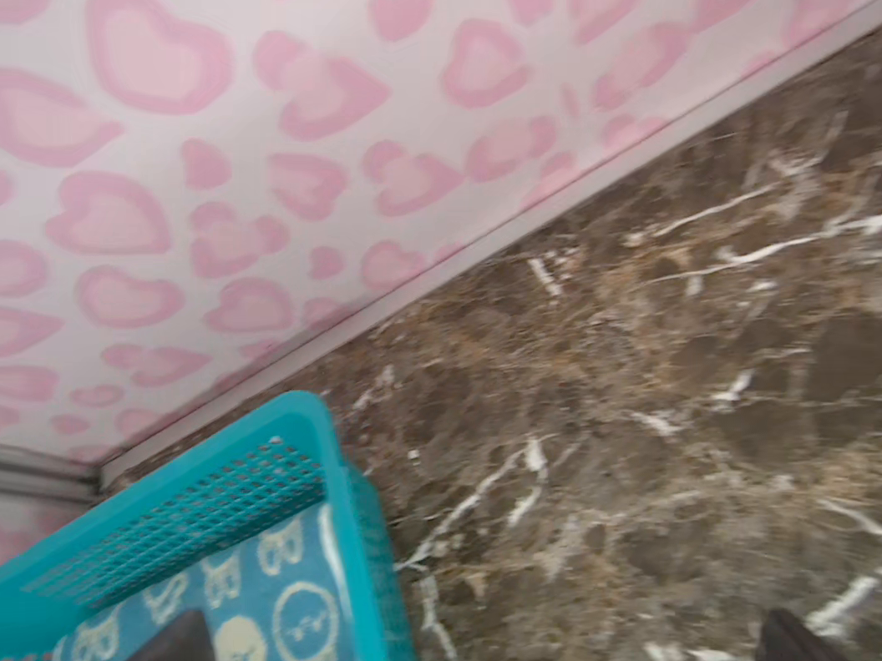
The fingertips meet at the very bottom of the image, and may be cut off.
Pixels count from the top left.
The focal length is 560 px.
[INFO] lateral correction for the teal basket @ x=269, y=466: 142 millimeters to the left.
[INFO] axial distance tip to the blue towel @ x=269, y=596: 197 millimeters.
[INFO] required lateral move for the blue towel @ x=269, y=596: Left.
[INFO] forward distance from fingertips along the gripper's pointing direction to the teal basket @ x=269, y=466: 249 millimeters.
